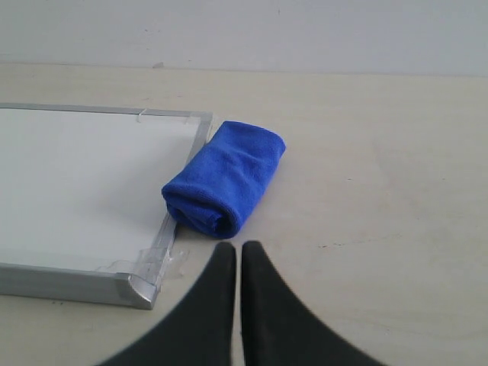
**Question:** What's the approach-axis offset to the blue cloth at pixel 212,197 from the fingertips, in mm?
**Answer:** 191

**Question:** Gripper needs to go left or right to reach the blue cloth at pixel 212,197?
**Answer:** left

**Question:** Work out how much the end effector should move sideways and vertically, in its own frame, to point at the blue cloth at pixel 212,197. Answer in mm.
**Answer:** left 24, down 64

